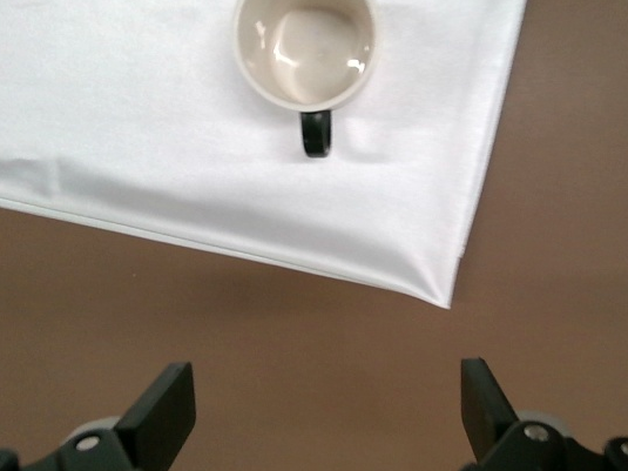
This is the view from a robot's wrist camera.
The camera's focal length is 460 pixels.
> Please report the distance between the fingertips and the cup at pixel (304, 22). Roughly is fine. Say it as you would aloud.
Two hundred eighty-four millimetres
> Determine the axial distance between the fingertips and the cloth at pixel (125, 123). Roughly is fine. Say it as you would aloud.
Two hundred twenty-six millimetres
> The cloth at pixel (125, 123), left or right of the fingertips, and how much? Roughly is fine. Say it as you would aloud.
One hundred eighty-one millimetres left
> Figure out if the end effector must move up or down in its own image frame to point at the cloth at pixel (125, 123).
Up
